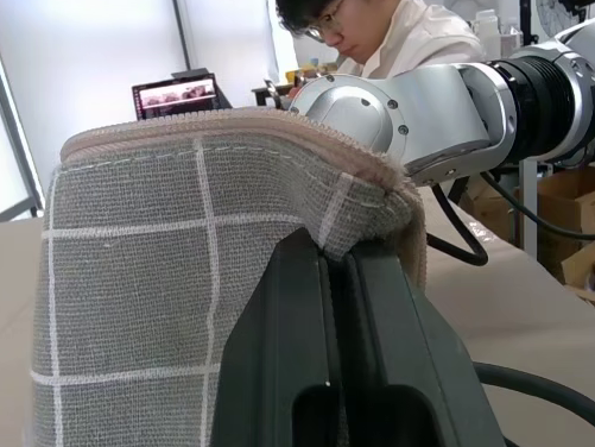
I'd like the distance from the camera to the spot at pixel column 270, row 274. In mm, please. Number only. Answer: 75
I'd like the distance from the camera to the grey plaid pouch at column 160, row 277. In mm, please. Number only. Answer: 106
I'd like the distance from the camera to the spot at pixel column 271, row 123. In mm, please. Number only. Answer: 98
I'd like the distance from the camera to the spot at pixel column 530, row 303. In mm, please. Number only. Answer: 276
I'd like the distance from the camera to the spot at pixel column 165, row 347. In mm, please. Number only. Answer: 106
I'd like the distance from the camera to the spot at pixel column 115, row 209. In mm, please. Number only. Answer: 104
